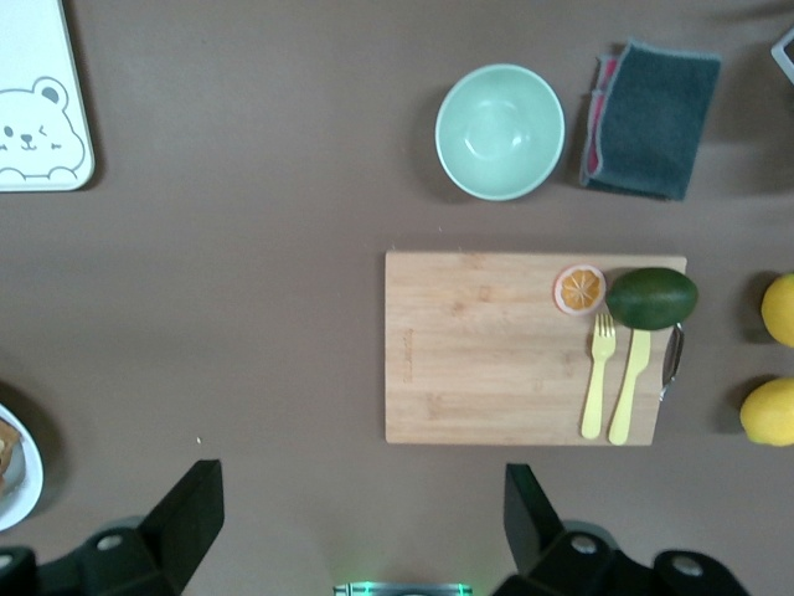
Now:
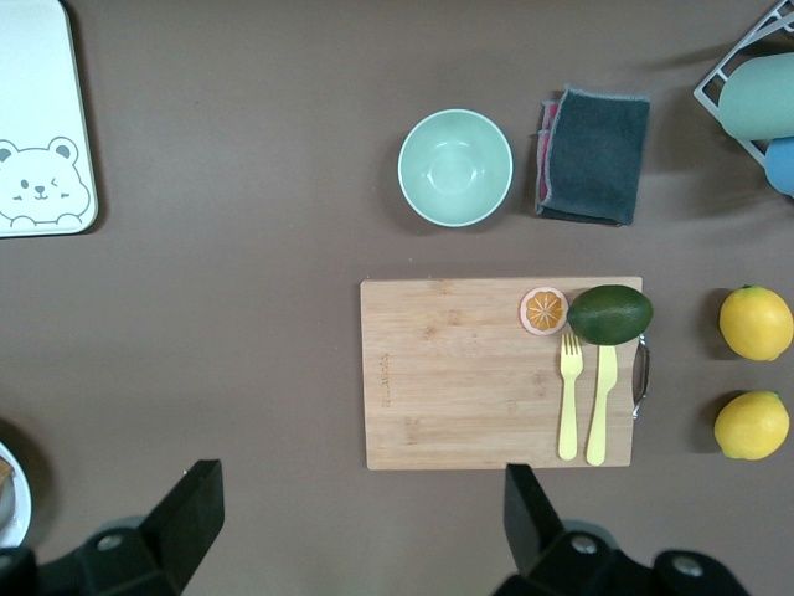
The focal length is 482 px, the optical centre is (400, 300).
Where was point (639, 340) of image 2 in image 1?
[676, 323]
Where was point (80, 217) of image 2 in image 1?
[74, 172]
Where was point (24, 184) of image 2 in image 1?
[8, 131]
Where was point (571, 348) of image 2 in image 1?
[605, 329]
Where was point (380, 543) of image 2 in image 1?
[395, 510]
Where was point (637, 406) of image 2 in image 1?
[665, 388]
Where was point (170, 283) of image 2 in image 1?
[178, 247]
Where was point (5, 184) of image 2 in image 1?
out of view
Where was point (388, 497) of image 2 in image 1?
[406, 468]
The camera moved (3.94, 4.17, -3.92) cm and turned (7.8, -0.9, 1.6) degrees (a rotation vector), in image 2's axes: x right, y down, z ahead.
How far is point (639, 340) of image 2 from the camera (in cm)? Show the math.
In image 1: (676, 323)
Lens distortion: small
Without the rotation = (676, 323) rotated by (-7.8, 0.9, -1.6) degrees = (692, 382)
Disparity in x = 692 − 639 = 53 px
Pixels from centre = 692 − 400 = 292 px
Depth = (focal length × move right − pixels from centre × move ahead) / disparity = (482 × 3.94 − 292 × (-3.92)) / 53 = (1899.08 − (-1144.64)) / 53 = 3043.72 / 53 = 57.4 cm
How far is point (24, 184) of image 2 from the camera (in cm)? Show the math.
In image 1: (8, 131)
Lens distortion: small
Without the rotation = (8, 131) rotated by (-7.8, 0.9, -1.6) degrees = (30, 214)
Disparity in y = 214 − 184 = 30 px
Pixels from centre = 214 − 300 = -86 px
Depth = (focal length × move down − pixels from centre × move ahead) / disparity = (482 × 4.17 − (-86) × (-3.92)) / 30 = (2009.94 − 337.12) / 30 = 1672.82 / 30 = 55.8 cm
